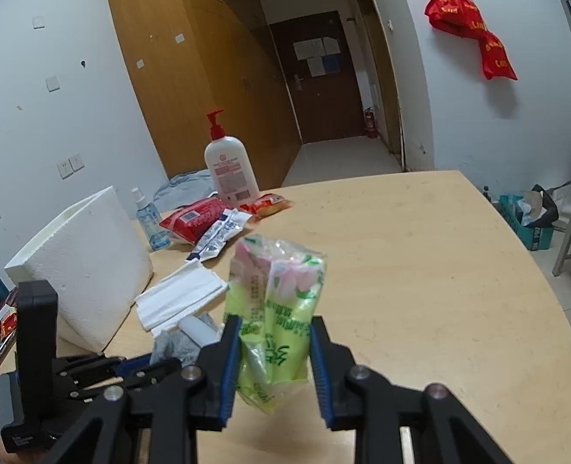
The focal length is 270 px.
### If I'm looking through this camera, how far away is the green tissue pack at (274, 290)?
4.3 inches

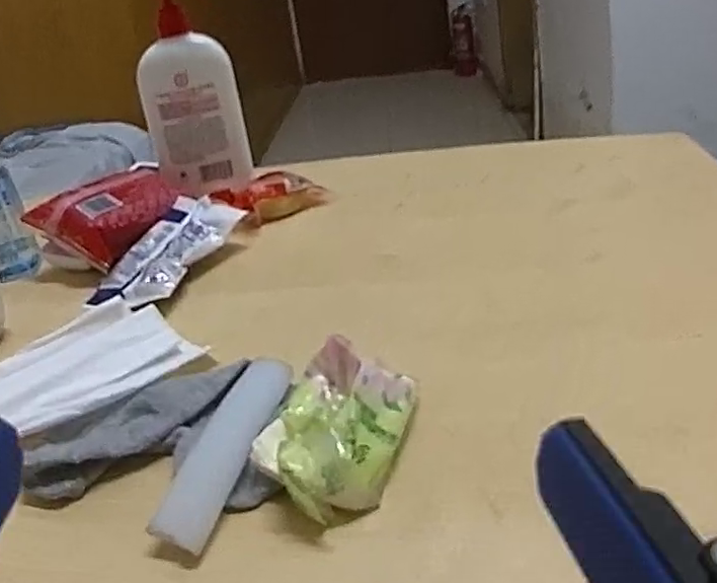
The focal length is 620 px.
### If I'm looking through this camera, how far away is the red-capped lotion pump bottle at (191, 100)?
18.5 inches

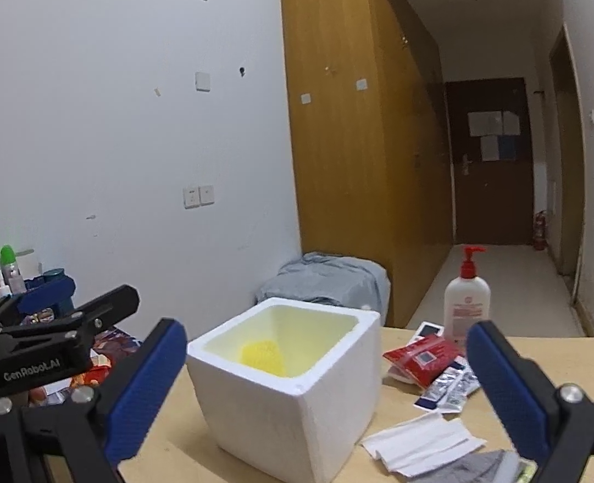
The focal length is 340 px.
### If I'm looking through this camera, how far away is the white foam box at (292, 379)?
11.5 inches

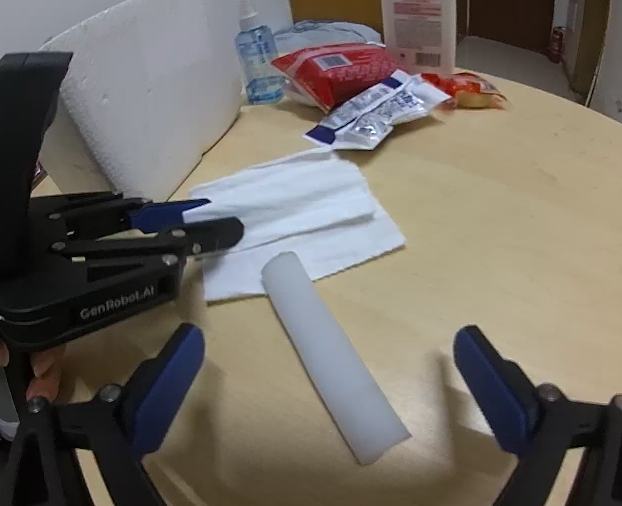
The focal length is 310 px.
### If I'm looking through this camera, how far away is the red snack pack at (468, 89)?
9.1 inches

